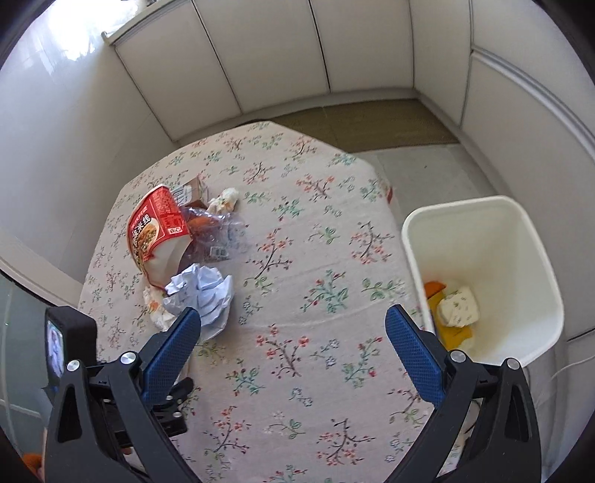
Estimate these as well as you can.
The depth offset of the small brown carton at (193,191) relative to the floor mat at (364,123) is -469 millimetres.
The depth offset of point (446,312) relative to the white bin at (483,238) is 94 millimetres.
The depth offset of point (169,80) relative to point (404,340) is 597 millimetres.
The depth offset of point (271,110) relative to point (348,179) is 606 millimetres.
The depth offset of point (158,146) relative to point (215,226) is 609 millimetres.
